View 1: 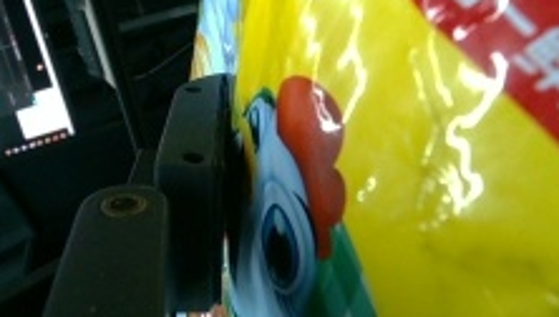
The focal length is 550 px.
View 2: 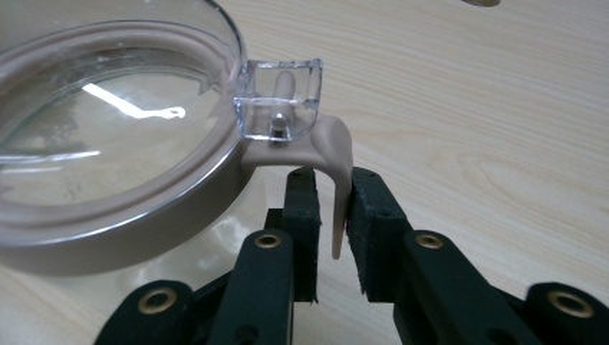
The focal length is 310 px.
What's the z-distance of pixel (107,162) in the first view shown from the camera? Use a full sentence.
From the look of it, pixel (107,162) in the first view shown is 1.80 metres from the camera.

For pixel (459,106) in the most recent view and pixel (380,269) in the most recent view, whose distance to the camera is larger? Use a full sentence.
Between pixel (380,269) in the most recent view and pixel (459,106) in the most recent view, the one that lies farther from the camera is pixel (459,106) in the most recent view.

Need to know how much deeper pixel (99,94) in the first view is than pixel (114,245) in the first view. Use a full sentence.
The extra depth of pixel (99,94) in the first view over pixel (114,245) in the first view is 1.74 metres.

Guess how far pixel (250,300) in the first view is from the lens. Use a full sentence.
The distance from the camera to pixel (250,300) in the first view comes out to 0.09 metres.

